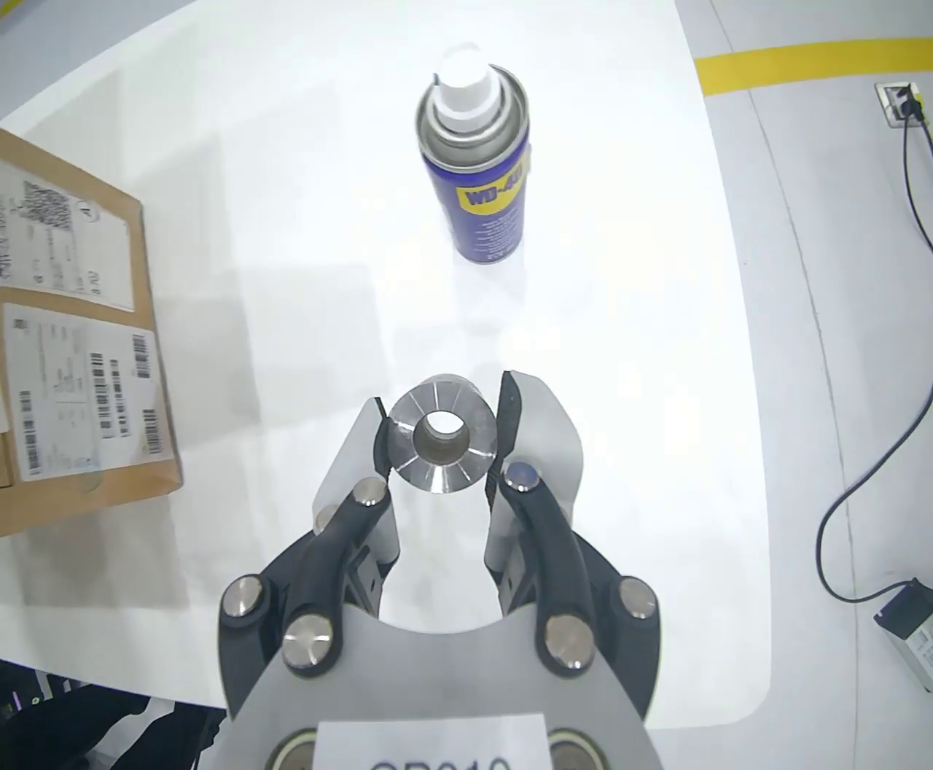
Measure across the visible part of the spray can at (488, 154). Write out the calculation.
True span ≈ 4.3 cm
Opposite edges: (421, 154), (530, 154)
Apparent span = 530 - 421 = 109 px
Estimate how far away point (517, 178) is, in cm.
14.5
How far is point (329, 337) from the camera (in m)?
0.239
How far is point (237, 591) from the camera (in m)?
0.070
